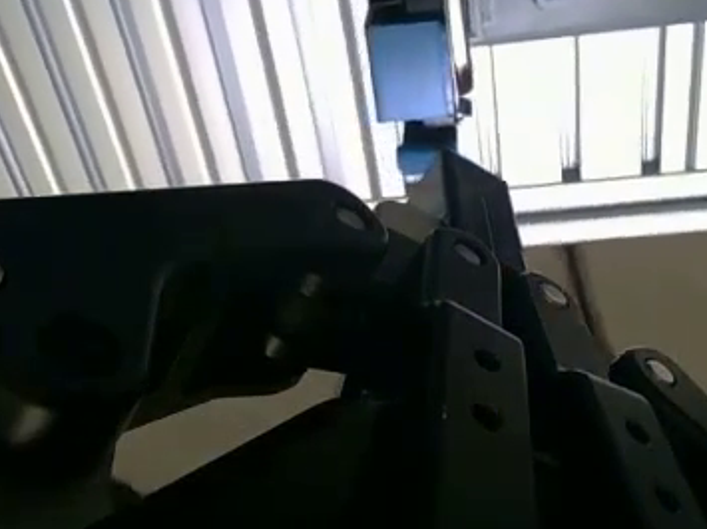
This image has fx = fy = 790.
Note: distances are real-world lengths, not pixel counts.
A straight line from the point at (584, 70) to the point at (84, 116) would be 9.4in long.
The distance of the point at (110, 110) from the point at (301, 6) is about 4.4in.
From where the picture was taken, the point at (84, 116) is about 15.4in away.
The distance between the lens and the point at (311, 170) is 15.6in.
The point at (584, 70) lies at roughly 13.8in from the camera.
